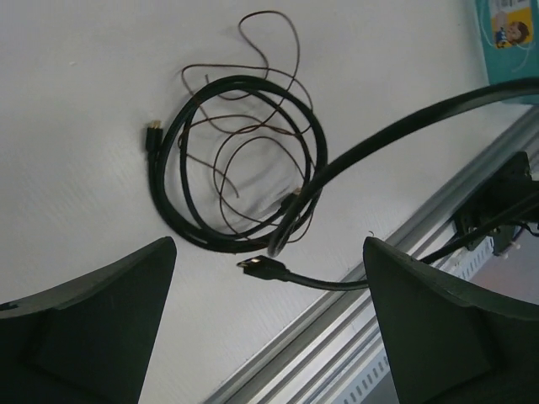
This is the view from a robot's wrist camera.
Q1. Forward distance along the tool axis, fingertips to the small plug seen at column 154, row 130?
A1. 13.7 cm

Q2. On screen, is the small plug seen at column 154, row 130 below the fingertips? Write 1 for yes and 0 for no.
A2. 0

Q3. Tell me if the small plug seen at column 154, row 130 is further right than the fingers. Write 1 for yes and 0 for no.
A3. 0

